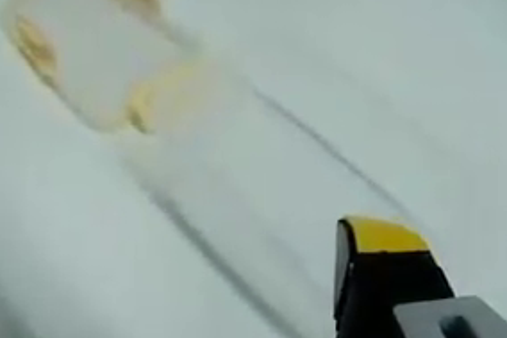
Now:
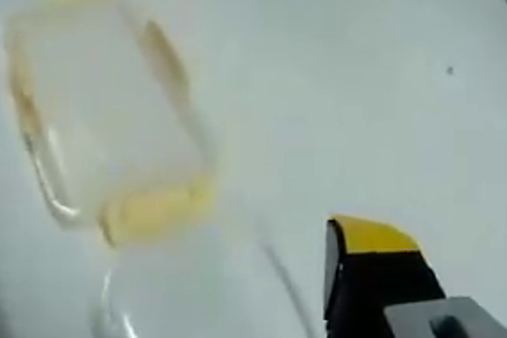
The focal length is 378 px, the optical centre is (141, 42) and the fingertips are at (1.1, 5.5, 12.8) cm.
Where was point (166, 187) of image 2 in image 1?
[172, 81]
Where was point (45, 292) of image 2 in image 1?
[104, 186]
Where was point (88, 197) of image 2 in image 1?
[114, 107]
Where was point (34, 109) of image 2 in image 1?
[51, 54]
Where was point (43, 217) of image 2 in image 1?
[80, 130]
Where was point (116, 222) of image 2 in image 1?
[146, 116]
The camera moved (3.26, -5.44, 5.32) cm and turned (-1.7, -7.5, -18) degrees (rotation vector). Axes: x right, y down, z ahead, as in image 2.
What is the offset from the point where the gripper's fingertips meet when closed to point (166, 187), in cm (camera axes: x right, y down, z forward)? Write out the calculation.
Match in image 1: (172, 81)
Lens distortion: too large to triangulate
Depth by eye ≈ 21.0 cm
Right of the camera ≈ 1.5 cm
Down from the camera ≈ 8.5 cm
From the fingertips = (right, down, depth) - fingertips = (1.5, 8.5, 21.0) - (1.1, 5.5, 12.8) = (0.4, 3.0, 8.2) cm
Would closing now pinch that exact spot? no
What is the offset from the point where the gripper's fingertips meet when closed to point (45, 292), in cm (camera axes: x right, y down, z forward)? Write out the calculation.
Match in image 1: (104, 186)
Lens distortion: too large to triangulate
Depth by eye ≈ 15.5 cm
Right of the camera ≈ -4.8 cm
Down from the camera ≈ 12.5 cm
From the fingertips = (right, down, depth) - fingertips = (-4.8, 12.5, 15.5) - (1.1, 5.5, 12.8) = (-5.9, 7.0, 2.7) cm
Would closing now pinch that exact spot? no
